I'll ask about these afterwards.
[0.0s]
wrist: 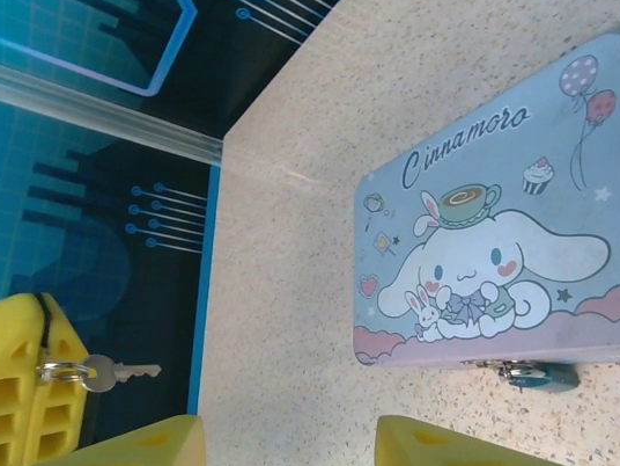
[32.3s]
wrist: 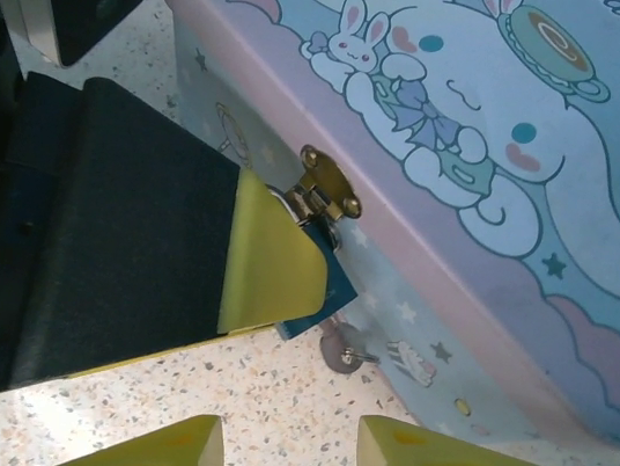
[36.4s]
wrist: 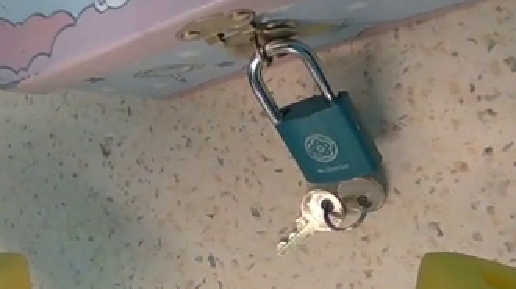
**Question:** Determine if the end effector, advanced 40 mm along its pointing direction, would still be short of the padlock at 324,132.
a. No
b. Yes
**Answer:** b.

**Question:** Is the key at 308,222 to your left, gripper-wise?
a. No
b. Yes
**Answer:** a.

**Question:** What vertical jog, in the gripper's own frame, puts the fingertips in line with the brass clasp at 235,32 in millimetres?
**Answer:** 7 mm up

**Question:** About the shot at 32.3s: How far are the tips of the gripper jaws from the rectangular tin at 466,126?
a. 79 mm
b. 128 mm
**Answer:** a.

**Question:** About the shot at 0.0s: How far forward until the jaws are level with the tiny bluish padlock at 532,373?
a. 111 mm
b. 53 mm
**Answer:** a.

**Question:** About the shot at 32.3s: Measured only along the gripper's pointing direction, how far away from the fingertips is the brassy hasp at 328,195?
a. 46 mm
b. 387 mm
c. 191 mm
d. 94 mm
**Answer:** a.

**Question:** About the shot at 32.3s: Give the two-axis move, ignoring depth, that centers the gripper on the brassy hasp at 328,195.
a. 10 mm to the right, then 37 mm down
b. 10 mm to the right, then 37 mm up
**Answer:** b.

